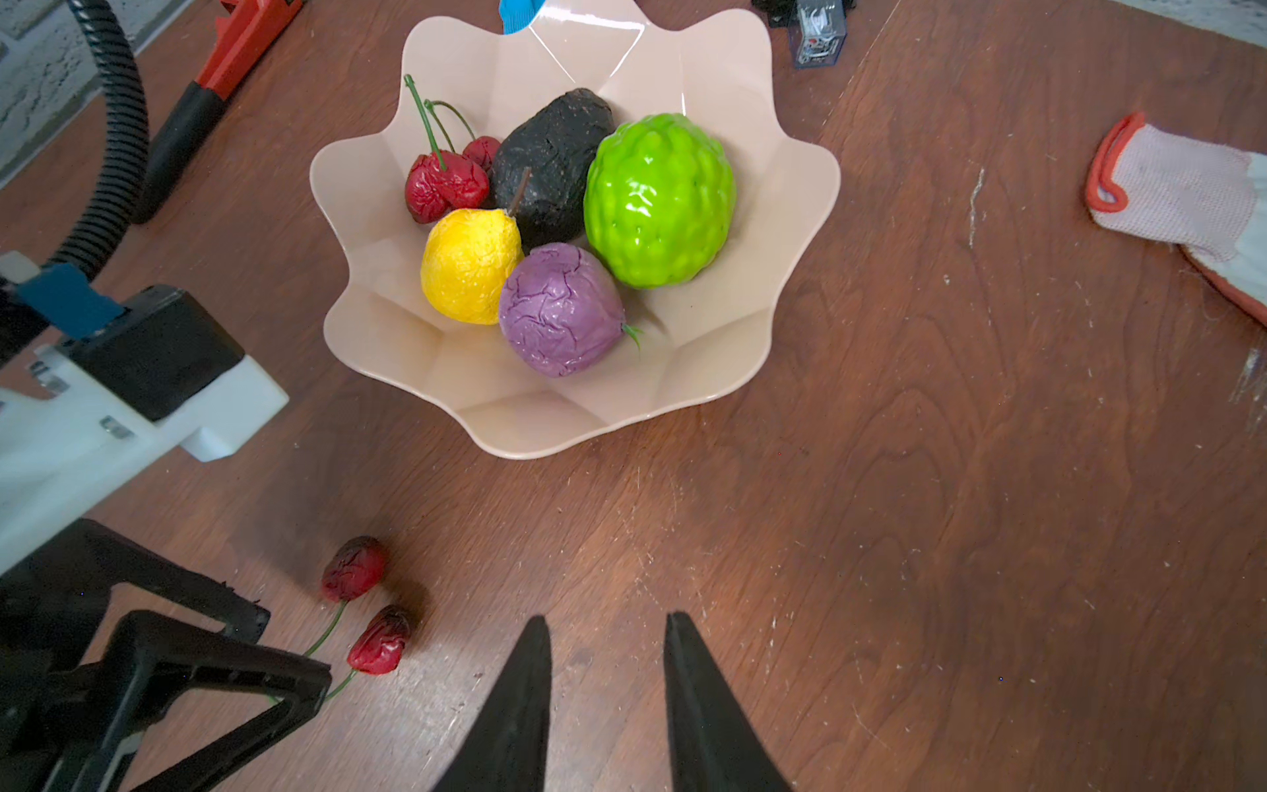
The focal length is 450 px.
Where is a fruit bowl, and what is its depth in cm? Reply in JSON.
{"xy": [591, 45], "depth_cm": 25.8}
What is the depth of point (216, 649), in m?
0.15
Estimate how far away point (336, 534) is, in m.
0.25
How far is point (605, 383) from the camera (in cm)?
21.8
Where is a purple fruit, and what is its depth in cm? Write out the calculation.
Pixel: (561, 301)
Endpoints: (517, 266), (604, 354)
Size in the image = √((604 - 517)² + (354 - 266)²) = 124 px
True size ≈ 5.5 cm
Depth = focal length × true size / size in the image = 450 × 5.5 / 124 = 20.0 cm
